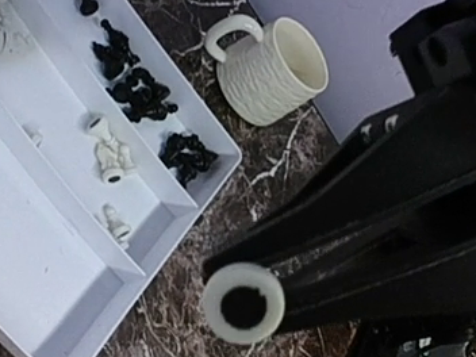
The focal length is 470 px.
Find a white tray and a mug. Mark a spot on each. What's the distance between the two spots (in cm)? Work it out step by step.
White tray: pixel (0, 211), depth: about 27.0 cm
Mug: pixel (273, 69), depth: about 46.1 cm
Gap in the image plane: about 21.8 cm
Depth gap = 46.1 - 27.0 = 19.1 cm
Distance = sqrt(gap in the image plane^2 + depth gap^2) = sqrt(21.8^2 + 19.1^2) = 29.0 cm
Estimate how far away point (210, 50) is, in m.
0.482
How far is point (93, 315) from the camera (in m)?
0.295
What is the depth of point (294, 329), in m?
0.110
